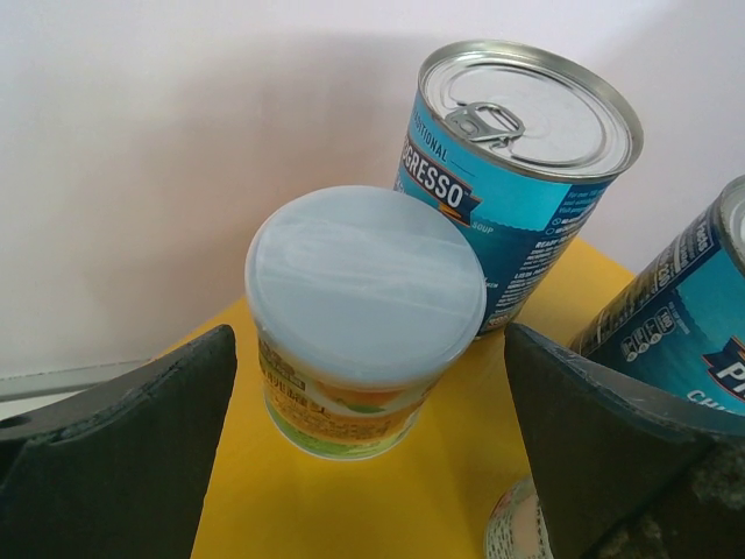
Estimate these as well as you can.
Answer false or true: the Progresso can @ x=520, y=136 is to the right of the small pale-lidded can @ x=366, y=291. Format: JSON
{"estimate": "true"}
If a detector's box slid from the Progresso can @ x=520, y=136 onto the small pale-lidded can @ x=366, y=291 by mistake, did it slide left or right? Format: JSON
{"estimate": "left"}
